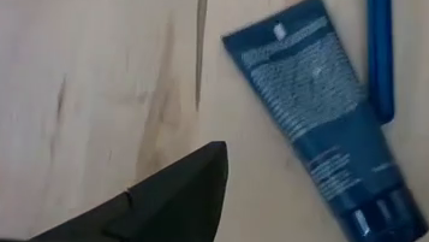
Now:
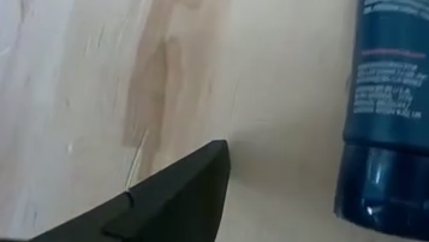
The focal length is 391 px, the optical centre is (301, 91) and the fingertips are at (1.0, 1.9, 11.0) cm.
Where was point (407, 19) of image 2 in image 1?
[316, 130]
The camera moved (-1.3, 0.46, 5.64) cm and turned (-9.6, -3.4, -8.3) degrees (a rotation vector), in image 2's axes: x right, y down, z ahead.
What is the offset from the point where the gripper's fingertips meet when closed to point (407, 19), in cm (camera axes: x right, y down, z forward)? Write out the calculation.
Same point in image 1: (316, 130)
Lens distortion: small
With the camera's turn undone = (316, 130) rotated by (9.6, 3.4, 8.3) degrees = (338, 68)
Shift in x = 338 − 407 = -69 px
Pixels from centre = 338 − 301 = 37 px
Depth = (focal length × move right − pixels from centre × move ahead) / shift = (391 × (-1.3) − 37 × 5.64) / (-69) = (-508.3 − 208.68) / (-69) = -716.98 / (-69) = 10.4 cm
Right of the camera = (x − centre x) × depth / focal length = (407 − 301) × 10.4 / 391 = 2.8 cm
Down from the camera = (y − centre y) × depth / focal length = (19 − 91) × 10.4 / 391 = -1.9 cm
From the fingertips = (right, down, depth) − fingertips = (2.8, -1.9, 10.4) − (1.0, 1.9, 11.0) = (1.8, -3.8, -0.6) cm
Between the fingers? no
